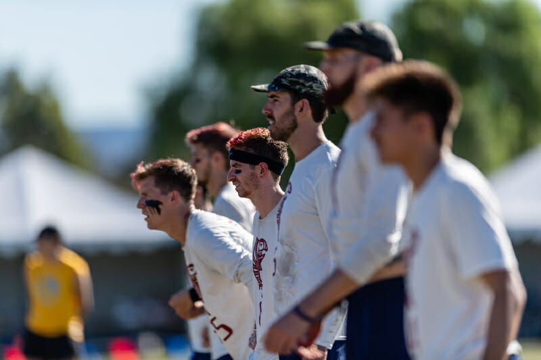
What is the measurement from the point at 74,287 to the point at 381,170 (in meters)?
17.5

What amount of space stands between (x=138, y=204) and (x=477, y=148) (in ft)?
158

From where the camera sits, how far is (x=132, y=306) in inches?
1983

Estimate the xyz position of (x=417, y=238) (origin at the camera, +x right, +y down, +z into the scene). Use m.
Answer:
(0.54, 0.21, 5.95)

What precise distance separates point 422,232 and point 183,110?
6034cm

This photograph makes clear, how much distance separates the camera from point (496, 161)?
60.2 m

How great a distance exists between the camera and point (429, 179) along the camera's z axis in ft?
19.6

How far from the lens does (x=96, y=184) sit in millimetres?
47594

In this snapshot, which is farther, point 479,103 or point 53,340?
point 479,103

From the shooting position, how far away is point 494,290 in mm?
5660

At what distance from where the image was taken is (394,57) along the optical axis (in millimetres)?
7000

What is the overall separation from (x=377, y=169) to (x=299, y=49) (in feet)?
183

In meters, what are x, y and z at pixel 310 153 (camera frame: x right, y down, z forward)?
(0.22, -0.15, 9.00)

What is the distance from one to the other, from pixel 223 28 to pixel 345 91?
58.8 meters

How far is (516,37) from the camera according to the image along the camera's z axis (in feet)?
204

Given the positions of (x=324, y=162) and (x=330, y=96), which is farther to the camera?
(x=324, y=162)

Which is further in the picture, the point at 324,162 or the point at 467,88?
the point at 467,88

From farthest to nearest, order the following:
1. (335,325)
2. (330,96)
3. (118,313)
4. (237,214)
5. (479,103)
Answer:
(479,103) → (118,313) → (237,214) → (335,325) → (330,96)

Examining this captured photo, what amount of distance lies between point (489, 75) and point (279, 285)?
2111 inches

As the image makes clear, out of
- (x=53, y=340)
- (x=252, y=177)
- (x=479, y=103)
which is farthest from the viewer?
(x=479, y=103)

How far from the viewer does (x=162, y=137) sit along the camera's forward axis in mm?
66062

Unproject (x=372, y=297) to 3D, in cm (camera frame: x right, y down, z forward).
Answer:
(48, 55, 754)

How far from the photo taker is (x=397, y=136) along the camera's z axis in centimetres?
597
